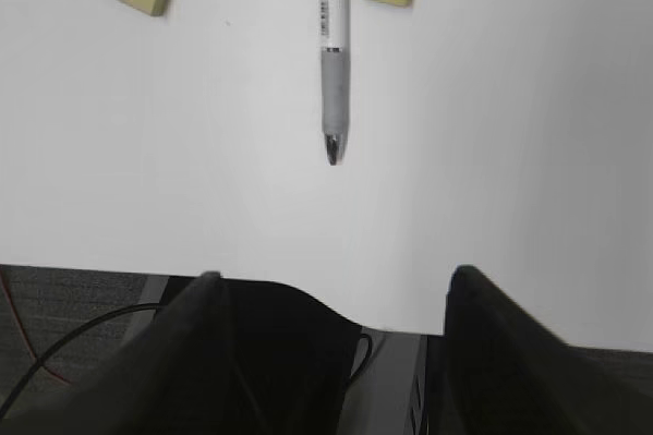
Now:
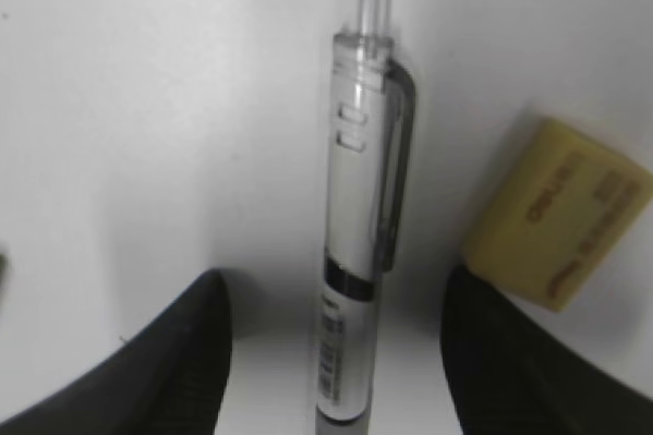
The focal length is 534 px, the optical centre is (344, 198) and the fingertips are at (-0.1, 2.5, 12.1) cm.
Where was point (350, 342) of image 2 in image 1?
out of view
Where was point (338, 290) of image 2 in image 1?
out of view
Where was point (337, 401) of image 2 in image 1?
[328, 35]
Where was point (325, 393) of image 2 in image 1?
[322, 32]
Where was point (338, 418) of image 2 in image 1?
[329, 46]
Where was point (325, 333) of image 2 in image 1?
out of view
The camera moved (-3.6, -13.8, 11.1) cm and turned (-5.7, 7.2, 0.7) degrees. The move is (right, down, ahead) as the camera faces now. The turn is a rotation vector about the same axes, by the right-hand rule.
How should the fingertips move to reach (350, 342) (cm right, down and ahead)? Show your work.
Same point in image 1: out of view, so can't triangulate
Estimated depth: about 10.9 cm
Right of the camera = (x - centre x) * depth / focal length = (350 - 344) * 10.9 / 534 = 0.1 cm
Down from the camera = (y - centre y) * depth / focal length = (342 - 198) * 10.9 / 534 = 2.9 cm
Offset = (right, down, depth) - fingertips = (0.1, 2.9, 10.9) - (-0.1, 2.5, 12.1) = (0.2, 0.4, -1.2) cm
Between the fingers? yes
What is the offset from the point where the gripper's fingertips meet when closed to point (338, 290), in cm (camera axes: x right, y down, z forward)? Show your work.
Same point in image 1: out of view, so can't triangulate
Estimated depth: about 10.4 cm
Right of the camera = (x - centre x) * depth / focal length = (338 - 344) * 10.4 / 534 = -0.1 cm
Down from the camera = (y - centre y) * depth / focal length = (290 - 198) * 10.4 / 534 = 1.8 cm
Offset = (right, down, depth) - fingertips = (-0.1, 1.8, 10.4) - (-0.1, 2.5, 12.1) = (0.0, -0.7, -1.7) cm
Between the fingers? maybe
